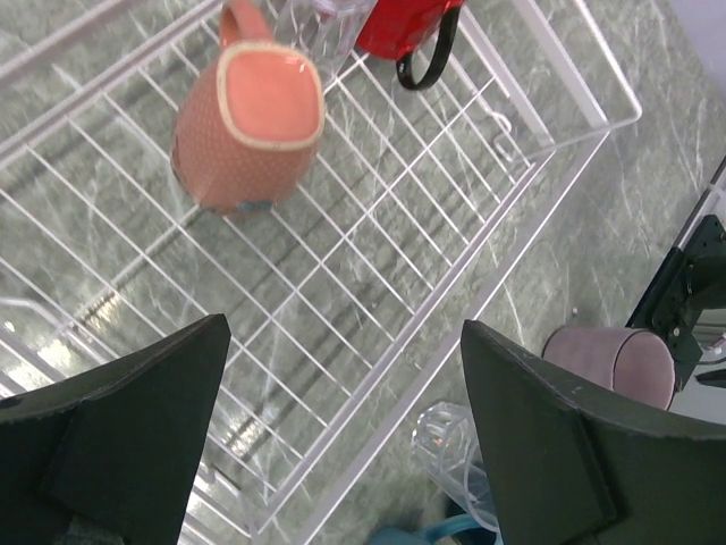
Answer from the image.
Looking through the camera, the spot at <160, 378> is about 100 mm away.
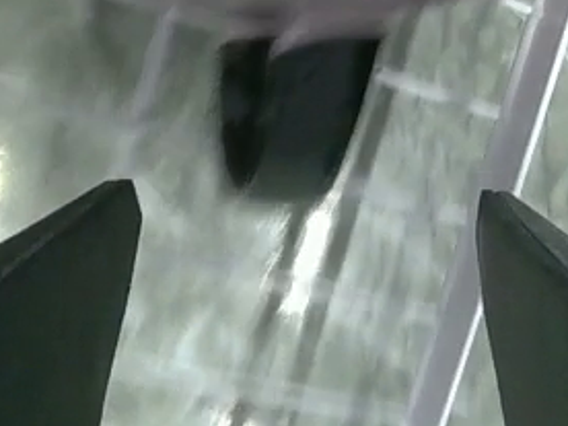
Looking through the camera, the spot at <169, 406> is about 242 mm away.
